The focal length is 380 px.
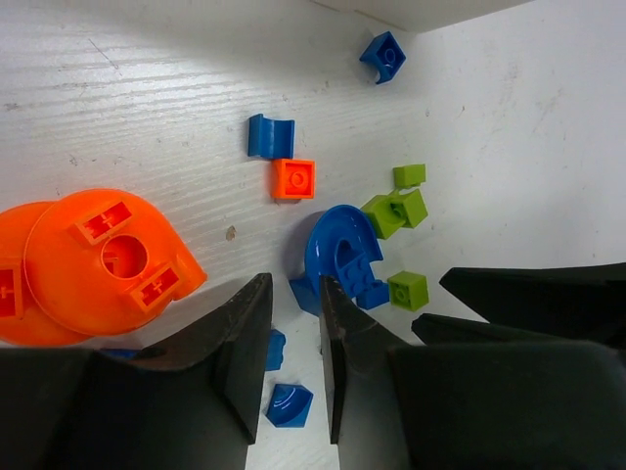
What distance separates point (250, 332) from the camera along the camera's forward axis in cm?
11.2

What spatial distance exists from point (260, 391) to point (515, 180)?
22.8 centimetres

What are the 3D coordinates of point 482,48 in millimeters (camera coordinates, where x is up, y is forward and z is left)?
(117, 231, -102)

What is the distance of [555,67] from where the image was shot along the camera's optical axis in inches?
11.11

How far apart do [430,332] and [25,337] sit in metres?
0.150

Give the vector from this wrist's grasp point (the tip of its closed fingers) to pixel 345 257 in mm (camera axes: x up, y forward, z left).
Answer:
(9, 24, -20)

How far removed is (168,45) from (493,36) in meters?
0.201

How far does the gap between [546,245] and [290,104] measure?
0.250m

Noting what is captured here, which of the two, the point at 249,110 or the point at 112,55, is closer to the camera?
the point at 112,55

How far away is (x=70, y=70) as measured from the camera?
0.118m

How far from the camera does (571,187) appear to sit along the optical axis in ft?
1.046

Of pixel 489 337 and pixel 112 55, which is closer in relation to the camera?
pixel 112 55

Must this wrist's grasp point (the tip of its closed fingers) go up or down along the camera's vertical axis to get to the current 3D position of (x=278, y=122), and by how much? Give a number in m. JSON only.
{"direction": "up", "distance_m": 0.063}

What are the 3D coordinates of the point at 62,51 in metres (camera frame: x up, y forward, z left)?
(0.058, 0.116, 0.078)

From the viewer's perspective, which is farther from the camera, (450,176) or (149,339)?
(450,176)

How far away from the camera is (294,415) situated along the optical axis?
0.562 ft

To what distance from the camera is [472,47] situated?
0.225 metres

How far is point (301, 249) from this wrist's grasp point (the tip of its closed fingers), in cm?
2.7

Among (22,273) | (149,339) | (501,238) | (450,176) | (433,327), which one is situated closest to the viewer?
(22,273)

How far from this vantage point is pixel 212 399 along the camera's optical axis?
76 millimetres

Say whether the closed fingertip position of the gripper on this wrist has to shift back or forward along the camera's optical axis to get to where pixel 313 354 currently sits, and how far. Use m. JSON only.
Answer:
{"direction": "forward", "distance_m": 0.034}

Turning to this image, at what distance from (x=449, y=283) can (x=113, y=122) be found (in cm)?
17.0

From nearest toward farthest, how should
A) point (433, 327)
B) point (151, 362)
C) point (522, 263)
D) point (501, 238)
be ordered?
point (151, 362) < point (433, 327) < point (501, 238) < point (522, 263)

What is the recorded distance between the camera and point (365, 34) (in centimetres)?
18.0

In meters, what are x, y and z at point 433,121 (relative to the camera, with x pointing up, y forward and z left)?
(0.066, 0.213, -0.066)

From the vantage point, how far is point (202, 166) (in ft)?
0.473
